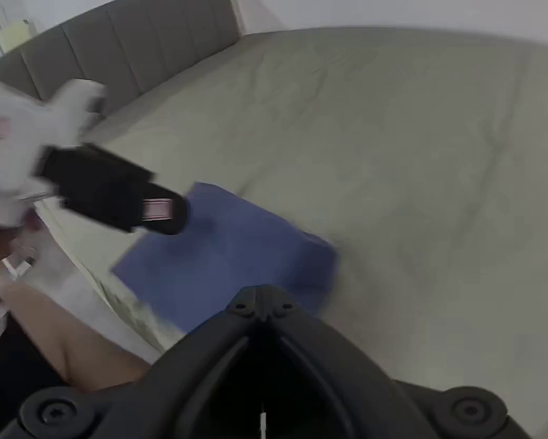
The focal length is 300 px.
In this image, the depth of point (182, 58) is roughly 1027 mm.
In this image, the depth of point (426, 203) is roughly 343 mm.
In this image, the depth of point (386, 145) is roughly 438 mm.
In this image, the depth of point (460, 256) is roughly 284 mm.
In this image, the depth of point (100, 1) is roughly 1586 mm.
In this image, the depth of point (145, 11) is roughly 821 mm.
